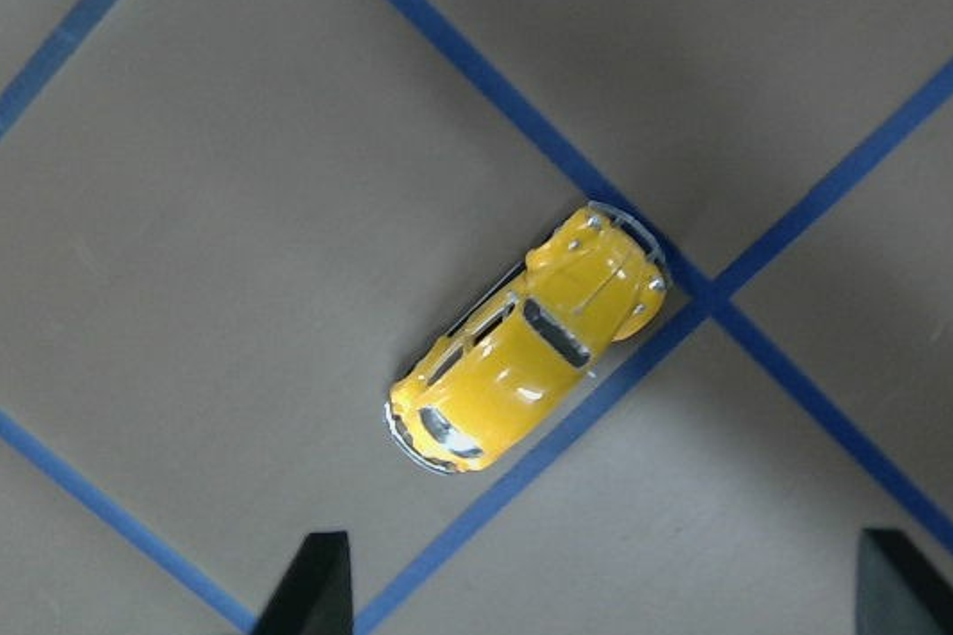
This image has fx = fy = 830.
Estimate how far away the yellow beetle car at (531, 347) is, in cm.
31.9
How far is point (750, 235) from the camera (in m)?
0.320
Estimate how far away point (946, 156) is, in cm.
31.2
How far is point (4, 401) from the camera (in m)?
0.336
